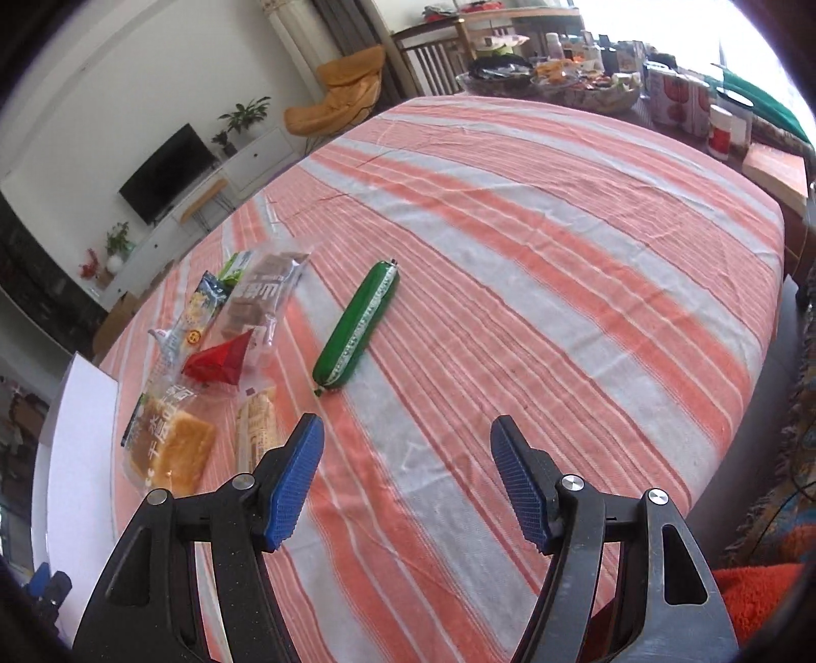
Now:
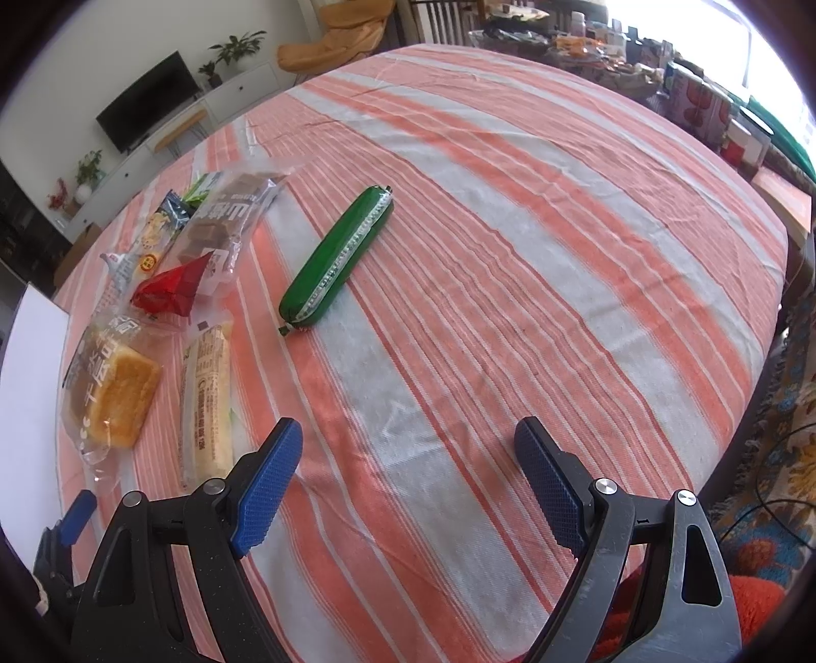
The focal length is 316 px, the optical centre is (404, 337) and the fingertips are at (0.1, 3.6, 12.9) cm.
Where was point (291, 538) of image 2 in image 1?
[330, 556]
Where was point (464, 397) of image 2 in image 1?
[465, 433]
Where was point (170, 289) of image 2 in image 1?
[219, 362]
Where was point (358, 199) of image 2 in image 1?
[370, 274]
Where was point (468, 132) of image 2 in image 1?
[460, 192]
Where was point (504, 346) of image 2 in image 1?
[497, 387]
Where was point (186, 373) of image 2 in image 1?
[239, 431]
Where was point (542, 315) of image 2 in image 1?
[529, 356]
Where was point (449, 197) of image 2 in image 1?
[446, 260]
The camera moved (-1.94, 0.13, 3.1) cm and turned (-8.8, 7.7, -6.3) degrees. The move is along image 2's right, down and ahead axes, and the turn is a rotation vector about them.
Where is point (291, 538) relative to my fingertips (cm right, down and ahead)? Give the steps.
Same point in image 1: (330, 556)
Lens distortion: too large to triangulate
Depth by eye ≈ 11.2 cm
Right of the camera ≈ -5.0 cm
Down from the camera ≈ 8.9 cm
From the fingertips = (right, down, depth) - fingertips = (-5.0, 8.9, 11.2) - (0.1, 3.6, 12.9) = (-5.1, 5.3, -1.7) cm
Would the fingertips close on that exact spot? no
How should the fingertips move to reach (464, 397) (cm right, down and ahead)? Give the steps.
Same point in image 1: (465, 433)
Lens distortion: small
With the camera's turn undone = (465, 433) rotated by (8.8, -7.7, 6.3) degrees = (413, 384)
Parallax in x = 413 - 464 = -51 px
Pixels from centre = 413 - 404 = 9 px
Depth = (focal length * move right - pixels from centre * move ahead) / parallax = (316 * (-1.94) - 9 * 3.1) / (-51) = (-613.04 - 27.9) / (-51) = -640.94 / (-51) = 12.6 cm
Right of the camera = (x - centre x) * depth / focal length = (464 - 404) * 12.6 / 316 = 2.4 cm
Down from the camera = (y - centre y) * depth / focal length = (397 - 337) * 12.6 / 316 = 2.4 cm
From the fingertips = (right, down, depth) - fingertips = (2.4, 2.4, 12.6) - (0.1, 3.6, 12.9) = (2.3, -1.2, -0.3) cm
Would the fingertips close on that exact spot? maybe
